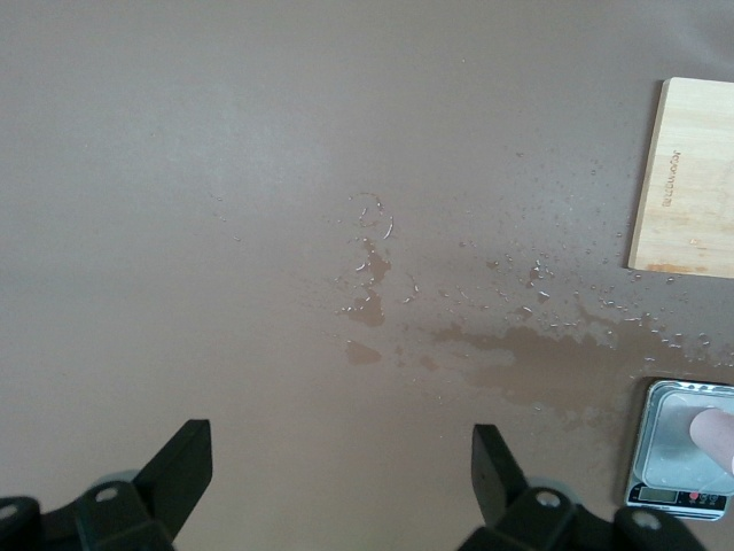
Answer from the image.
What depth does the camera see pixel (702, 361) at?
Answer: 616 millimetres.
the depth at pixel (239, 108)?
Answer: 559 millimetres.
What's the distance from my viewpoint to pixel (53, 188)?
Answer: 575 millimetres.
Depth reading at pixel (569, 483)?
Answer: 648 millimetres.
